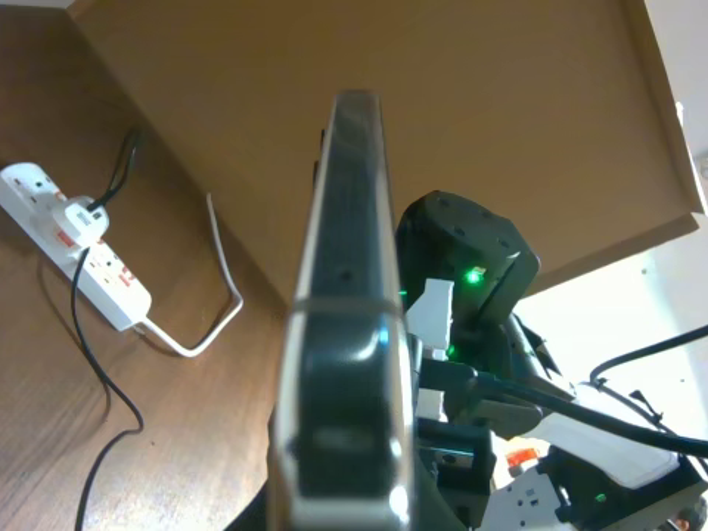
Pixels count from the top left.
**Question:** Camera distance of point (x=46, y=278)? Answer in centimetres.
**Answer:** Somewhere near 49.7 cm.

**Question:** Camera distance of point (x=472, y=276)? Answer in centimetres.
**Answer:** Somewhere near 23.1 cm.

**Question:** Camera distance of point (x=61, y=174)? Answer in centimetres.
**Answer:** Somewhere near 59.1 cm.

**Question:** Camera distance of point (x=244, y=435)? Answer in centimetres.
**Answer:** Somewhere near 66.7 cm.

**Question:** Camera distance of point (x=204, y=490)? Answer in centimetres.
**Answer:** Somewhere near 55.1 cm.

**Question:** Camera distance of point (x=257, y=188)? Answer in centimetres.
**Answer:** Somewhere near 90.8 cm.

